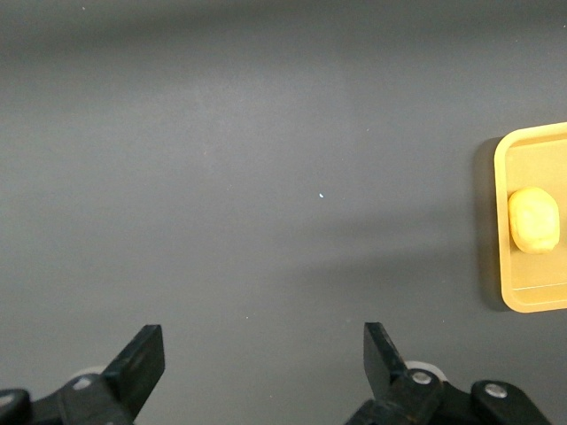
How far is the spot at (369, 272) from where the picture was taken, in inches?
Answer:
It's 20.7 in away.
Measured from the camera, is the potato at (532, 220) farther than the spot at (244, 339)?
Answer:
no
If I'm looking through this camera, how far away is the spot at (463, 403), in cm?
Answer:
The spot at (463, 403) sits about 10.0 cm away.
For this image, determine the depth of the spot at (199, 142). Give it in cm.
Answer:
Roughly 50.3 cm.
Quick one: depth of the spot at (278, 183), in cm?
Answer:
Looks like 50.8 cm.
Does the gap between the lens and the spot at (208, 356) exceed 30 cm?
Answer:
yes
